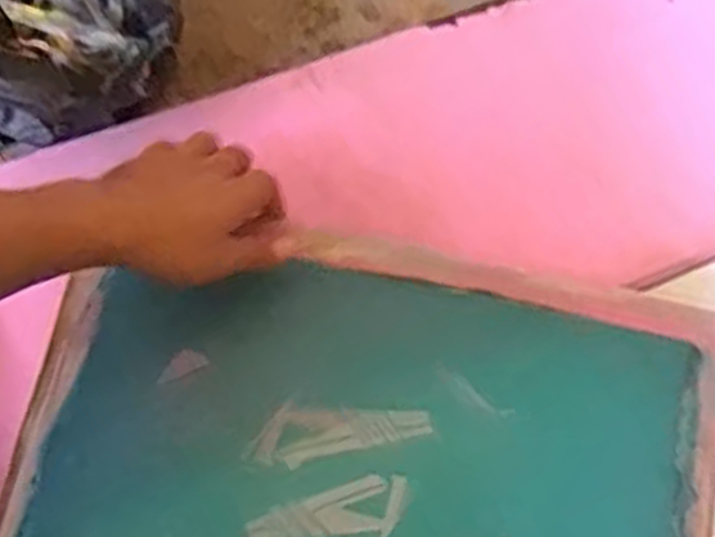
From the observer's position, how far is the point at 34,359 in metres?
0.621

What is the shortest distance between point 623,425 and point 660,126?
27.0 cm

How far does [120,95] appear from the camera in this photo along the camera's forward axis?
2.237 ft

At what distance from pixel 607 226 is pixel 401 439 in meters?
0.247

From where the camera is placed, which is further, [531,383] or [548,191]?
[548,191]

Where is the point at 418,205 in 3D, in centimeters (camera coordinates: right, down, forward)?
(4.6, -4.6, 73.9)

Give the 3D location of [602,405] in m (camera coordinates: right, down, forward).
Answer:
(0.163, 0.091, 0.632)

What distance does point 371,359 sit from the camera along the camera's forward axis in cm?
63.0

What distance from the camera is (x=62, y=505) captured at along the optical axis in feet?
1.925

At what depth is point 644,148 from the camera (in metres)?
0.768

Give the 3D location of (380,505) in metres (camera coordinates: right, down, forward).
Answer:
(0.014, 0.151, 0.597)

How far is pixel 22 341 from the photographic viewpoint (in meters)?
0.616

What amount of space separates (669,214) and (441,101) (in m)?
0.196

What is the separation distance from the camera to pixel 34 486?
0.590 metres

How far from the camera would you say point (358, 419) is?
618mm

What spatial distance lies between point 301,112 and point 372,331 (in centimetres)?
20.8

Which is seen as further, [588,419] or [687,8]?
[687,8]

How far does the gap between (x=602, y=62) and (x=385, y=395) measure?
1.152 ft

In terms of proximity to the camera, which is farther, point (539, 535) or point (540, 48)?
point (540, 48)

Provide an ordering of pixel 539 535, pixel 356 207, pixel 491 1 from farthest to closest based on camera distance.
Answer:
pixel 491 1 > pixel 356 207 > pixel 539 535

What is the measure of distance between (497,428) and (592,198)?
0.221m

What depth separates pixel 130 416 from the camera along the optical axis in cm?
60.9

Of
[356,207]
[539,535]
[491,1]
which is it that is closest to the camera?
[539,535]
